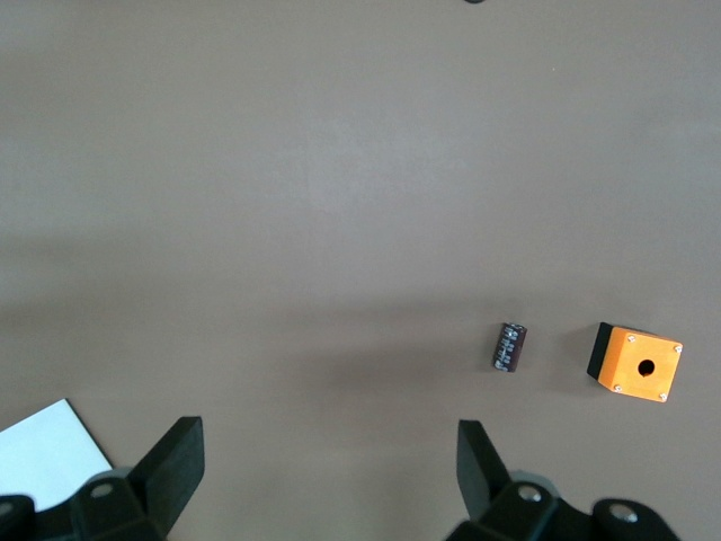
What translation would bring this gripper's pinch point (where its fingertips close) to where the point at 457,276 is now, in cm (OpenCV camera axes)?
(13.9, -5.4, 42.7)

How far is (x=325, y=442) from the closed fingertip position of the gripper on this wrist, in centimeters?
49.6

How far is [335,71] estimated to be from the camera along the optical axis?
22.24 inches

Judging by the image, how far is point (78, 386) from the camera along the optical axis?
0.623 m

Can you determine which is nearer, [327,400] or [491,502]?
[491,502]

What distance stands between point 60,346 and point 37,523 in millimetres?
629

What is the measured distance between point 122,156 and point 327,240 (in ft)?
0.985

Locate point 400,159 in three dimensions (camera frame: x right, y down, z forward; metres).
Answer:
(0.049, -0.149, 0.575)

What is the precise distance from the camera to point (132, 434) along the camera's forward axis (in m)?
0.629

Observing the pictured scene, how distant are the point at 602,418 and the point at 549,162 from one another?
363 millimetres

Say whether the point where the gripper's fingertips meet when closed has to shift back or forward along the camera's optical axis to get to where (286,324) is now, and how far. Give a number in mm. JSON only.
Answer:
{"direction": "forward", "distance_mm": 441}

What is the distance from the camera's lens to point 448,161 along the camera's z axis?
57.4 centimetres

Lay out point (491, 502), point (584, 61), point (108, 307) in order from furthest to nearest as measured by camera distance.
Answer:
point (108, 307) → point (584, 61) → point (491, 502)

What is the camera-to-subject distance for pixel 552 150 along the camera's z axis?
56.8 cm

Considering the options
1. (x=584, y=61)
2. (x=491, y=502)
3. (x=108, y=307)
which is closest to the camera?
(x=491, y=502)

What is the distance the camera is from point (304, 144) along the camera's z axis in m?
0.577

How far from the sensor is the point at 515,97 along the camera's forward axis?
1.845 feet

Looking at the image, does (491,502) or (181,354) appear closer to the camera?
(491,502)

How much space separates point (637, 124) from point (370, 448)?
56.6 centimetres

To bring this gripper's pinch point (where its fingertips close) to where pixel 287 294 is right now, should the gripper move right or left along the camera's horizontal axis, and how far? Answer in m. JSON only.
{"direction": "left", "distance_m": 0.093}

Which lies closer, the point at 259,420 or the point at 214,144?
the point at 214,144

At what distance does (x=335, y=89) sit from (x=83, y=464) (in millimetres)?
615

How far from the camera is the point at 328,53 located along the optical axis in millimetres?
563

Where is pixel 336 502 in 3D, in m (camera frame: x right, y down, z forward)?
(-0.040, 0.336, 0.633)

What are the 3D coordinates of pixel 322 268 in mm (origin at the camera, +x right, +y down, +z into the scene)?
(-55, -5, 595)

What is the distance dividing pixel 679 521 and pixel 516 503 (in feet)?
2.403

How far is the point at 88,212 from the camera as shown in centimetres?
59.5
